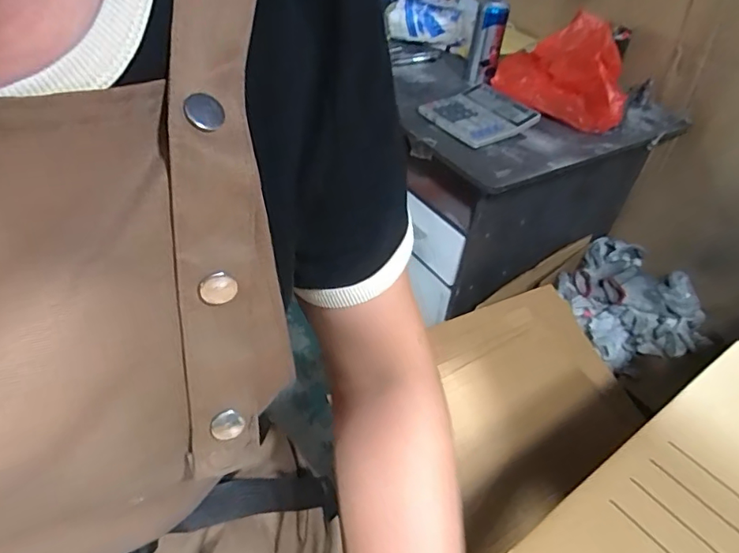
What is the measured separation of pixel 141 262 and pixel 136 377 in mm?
45

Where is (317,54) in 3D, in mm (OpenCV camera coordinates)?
(-21, -90, 212)

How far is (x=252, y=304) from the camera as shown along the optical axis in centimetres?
22.0

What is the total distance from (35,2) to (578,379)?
1.04m

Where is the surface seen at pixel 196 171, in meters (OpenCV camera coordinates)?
(-0.061, -0.037, 0.186)

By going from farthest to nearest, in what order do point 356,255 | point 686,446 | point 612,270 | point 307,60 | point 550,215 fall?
point 612,270
point 550,215
point 686,446
point 356,255
point 307,60

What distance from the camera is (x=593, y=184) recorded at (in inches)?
46.46

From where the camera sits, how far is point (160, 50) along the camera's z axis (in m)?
0.18

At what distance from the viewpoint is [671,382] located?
1.08 metres

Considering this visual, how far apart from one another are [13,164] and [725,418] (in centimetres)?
65.9

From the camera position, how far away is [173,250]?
0.19m

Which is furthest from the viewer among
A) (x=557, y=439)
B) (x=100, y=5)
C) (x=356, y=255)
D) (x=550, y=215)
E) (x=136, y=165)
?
(x=550, y=215)

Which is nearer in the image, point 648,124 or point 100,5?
point 100,5

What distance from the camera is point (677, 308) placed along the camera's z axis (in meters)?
1.24

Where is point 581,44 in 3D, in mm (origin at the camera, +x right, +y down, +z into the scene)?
(433, -473, 1051)

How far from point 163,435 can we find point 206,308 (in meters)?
0.06

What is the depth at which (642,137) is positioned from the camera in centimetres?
106.9

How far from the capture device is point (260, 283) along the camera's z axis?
219mm

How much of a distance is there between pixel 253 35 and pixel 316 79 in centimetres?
2.9

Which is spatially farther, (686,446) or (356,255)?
(686,446)

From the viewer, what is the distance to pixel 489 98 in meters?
1.06

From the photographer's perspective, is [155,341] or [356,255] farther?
[356,255]
